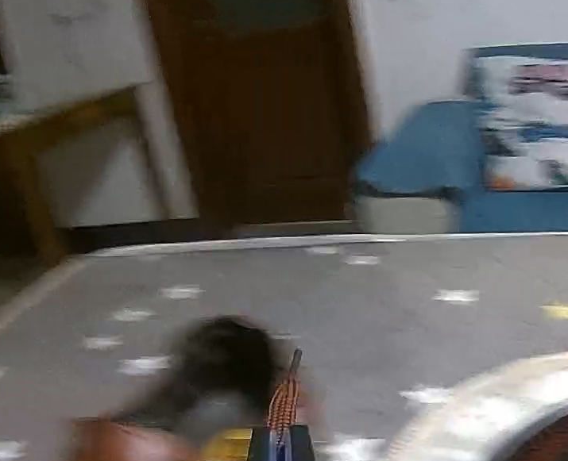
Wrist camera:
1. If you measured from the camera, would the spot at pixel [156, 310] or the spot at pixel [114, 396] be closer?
The spot at pixel [114, 396]
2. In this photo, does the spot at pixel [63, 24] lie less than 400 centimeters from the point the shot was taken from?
Yes
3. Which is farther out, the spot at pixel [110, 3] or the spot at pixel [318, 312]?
The spot at pixel [110, 3]
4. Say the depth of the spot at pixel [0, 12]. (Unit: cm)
252 centimeters
